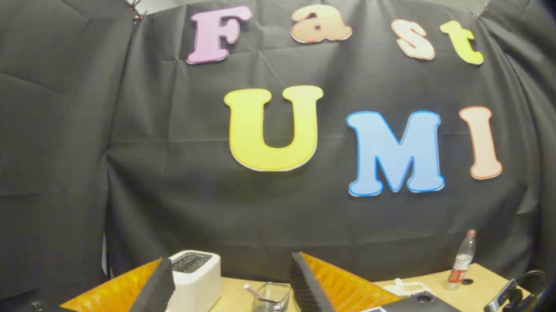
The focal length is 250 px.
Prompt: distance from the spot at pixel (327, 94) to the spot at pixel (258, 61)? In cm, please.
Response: 32.2

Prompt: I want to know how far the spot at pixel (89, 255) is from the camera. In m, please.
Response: 0.638

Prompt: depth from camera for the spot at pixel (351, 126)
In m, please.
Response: 0.840

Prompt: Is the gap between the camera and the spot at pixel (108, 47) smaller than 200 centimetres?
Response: yes

